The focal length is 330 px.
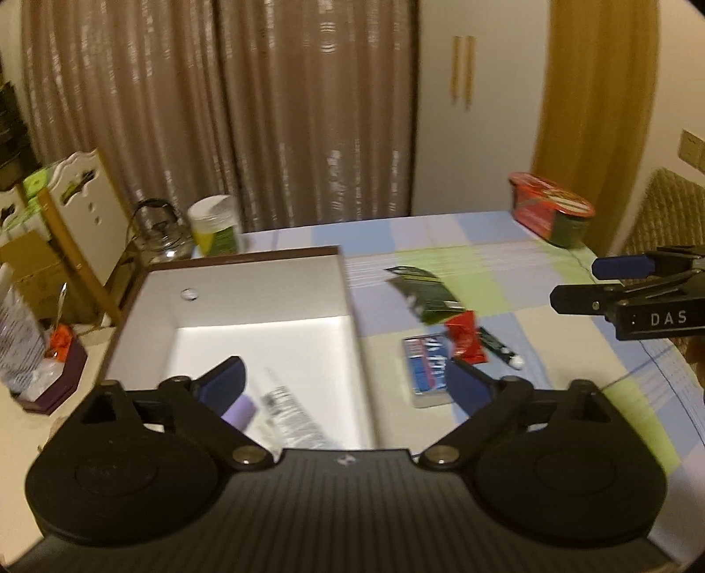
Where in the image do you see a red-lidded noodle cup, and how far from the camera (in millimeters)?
(551,216), 541 millimeters

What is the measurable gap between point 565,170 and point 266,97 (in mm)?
1165

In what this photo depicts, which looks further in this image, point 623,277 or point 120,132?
point 120,132

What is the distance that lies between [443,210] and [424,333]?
96.0 centimetres

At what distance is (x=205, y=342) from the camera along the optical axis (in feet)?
1.358

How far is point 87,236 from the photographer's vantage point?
761mm

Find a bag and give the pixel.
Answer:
[39,379]

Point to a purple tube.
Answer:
(240, 408)

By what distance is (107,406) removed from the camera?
0.241ft

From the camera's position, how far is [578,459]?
1.88 inches

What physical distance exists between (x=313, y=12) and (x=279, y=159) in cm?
69.4

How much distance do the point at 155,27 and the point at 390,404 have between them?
1.511 m

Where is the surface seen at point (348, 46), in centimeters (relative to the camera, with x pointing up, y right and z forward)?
(96.4, 1.0, 111.3)

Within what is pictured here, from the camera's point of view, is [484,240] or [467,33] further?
[467,33]

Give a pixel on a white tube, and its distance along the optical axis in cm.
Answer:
(291, 414), 28.8 cm

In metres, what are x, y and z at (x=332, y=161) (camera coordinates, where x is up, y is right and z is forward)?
(0.552, -0.066, 1.461)

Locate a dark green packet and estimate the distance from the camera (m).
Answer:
[425,293], 0.443 m

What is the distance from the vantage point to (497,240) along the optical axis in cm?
59.3

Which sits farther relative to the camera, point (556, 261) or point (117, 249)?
point (117, 249)

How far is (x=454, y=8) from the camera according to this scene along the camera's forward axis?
76.7 centimetres

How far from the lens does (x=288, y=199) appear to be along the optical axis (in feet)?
5.001

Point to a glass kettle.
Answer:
(161, 232)

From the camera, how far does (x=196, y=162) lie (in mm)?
1325
